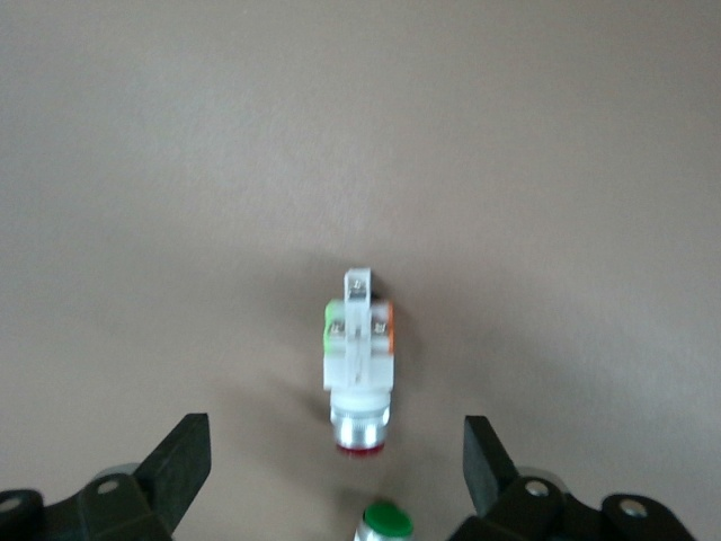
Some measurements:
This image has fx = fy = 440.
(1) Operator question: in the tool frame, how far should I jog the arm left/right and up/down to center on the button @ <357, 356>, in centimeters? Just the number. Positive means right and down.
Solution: 0.7, -2.4
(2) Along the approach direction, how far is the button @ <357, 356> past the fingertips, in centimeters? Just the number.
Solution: 2.9
